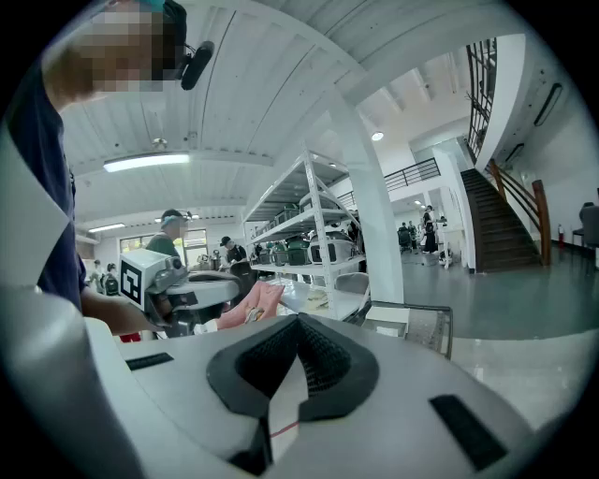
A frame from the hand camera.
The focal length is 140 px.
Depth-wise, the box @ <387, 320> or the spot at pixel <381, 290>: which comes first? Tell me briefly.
Looks like the box @ <387, 320>.

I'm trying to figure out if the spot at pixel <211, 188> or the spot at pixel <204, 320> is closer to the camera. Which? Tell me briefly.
Pretty sure it's the spot at pixel <204, 320>.

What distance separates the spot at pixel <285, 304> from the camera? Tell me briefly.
Estimated at 1.41 m.

